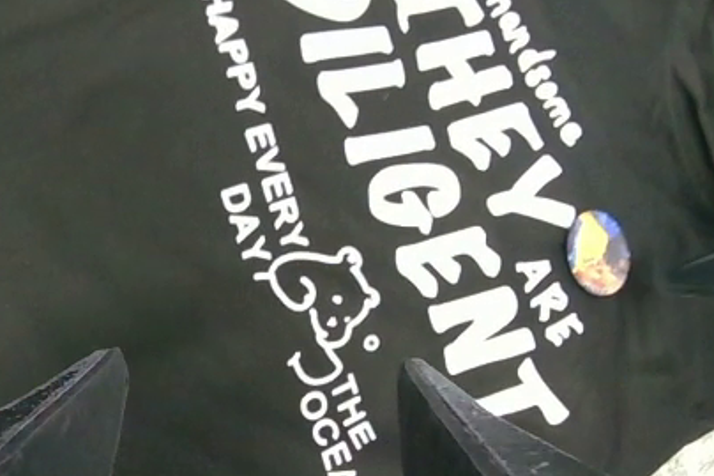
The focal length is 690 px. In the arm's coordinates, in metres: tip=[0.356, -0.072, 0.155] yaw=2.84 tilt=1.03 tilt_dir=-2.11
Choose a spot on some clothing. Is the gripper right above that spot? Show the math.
Clothing: at (223, 119)
Going straight down, the gripper lands at: (142, 364)
Gap right in the image ~ 0.030 m
Gap up in the image ~ 0.105 m
Image right, in the arm's axes = (cos(yaw), sin(yaw)) = (cos(2.84), sin(2.84)) = (-0.955, 0.297)
Image up, in the arm's axes = (-sin(yaw), cos(yaw)) = (-0.297, -0.955)
Move = gap right * image right + gap up * image up = 0.030 * (-0.955, 0.297) + 0.105 * (-0.297, -0.955) = (-0.060, -0.091) m
Goal = tip + move = (0.356, -0.072) + (-0.060, -0.091) = (0.296, -0.163) m
Distance to move = sqrt((-0.060)**2 + (-0.091)**2) = 0.109 m
Lined up (within 0.02 m)? 0.109 >= 0.02, so no
